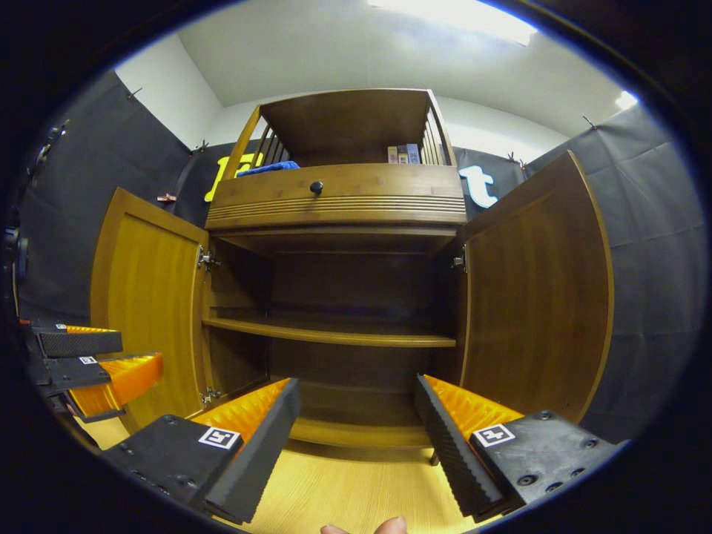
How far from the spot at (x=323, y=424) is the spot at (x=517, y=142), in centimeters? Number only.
238.0
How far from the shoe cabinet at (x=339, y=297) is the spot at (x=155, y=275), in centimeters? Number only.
56.2
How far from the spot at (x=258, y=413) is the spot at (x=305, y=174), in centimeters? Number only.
49.7
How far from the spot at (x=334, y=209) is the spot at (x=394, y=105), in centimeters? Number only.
57.2
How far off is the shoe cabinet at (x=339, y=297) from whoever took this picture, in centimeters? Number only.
77.5
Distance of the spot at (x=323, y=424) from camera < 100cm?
yep
